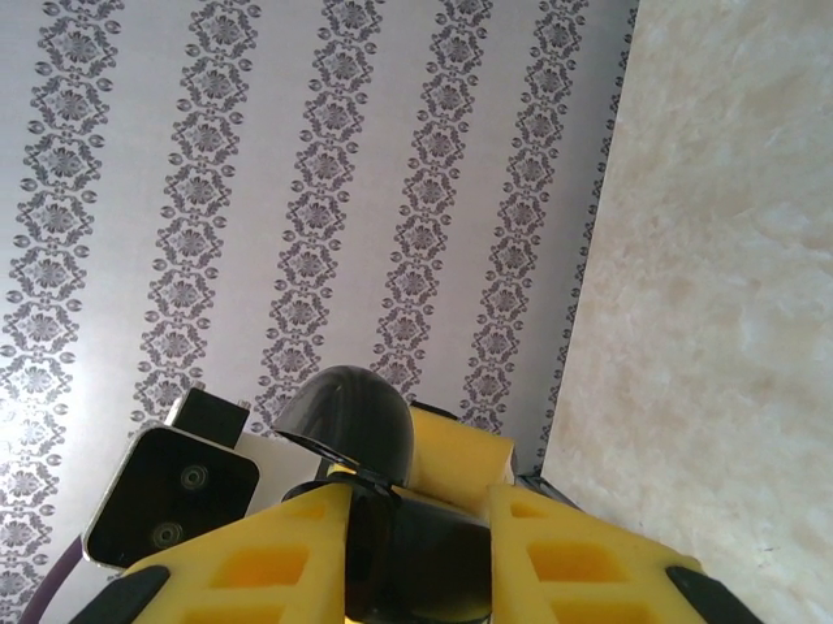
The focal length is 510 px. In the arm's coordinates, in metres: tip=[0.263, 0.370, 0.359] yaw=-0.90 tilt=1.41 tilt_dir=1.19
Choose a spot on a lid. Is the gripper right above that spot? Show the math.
Lid: pixel (348, 416)
Spot straight below the gripper: (420, 510)
Error right in the image ≈ 0.012 m, ignoring height (the point only appears left of the landing spot because of the viewpoint)
Error up in the image ≈ 0.011 m
Image right, in the arm's axes = (cos(yaw), sin(yaw)) = (cos(-0.90), sin(-0.90)) = (0.622, -0.783)
Image up, in the arm's axes = (-sin(yaw), cos(yaw)) = (0.783, 0.622)
Move = error right × image right + error up × image up = 0.012 × (0.622, -0.783) + 0.011 × (0.783, 0.622) = (0.016, -0.003) m
Goal = tip + move = (0.263, 0.370) + (0.016, -0.003) = (0.279, 0.367) m
Distance to move = √(0.016² + (-0.003)²) = 0.016 m
Lined up (within 0.02 m)? 0.016 < 0.02, so yes
